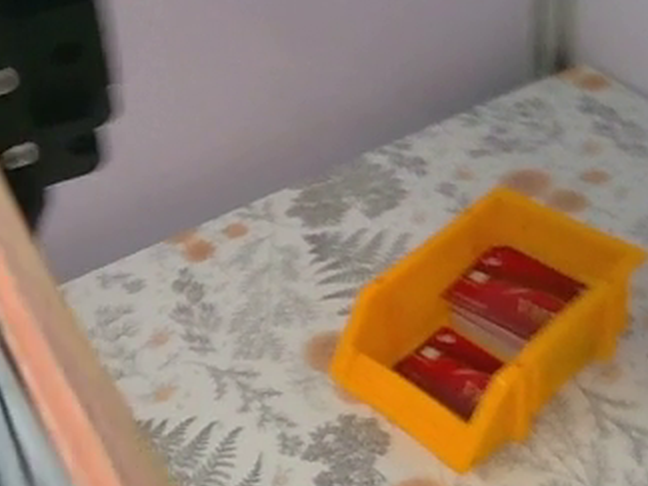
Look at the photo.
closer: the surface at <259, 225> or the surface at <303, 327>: The surface at <303, 327>.
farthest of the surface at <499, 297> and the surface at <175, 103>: The surface at <175, 103>.
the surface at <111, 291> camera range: 29 in.
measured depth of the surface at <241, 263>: 29 in.
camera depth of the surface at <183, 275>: 29 in.
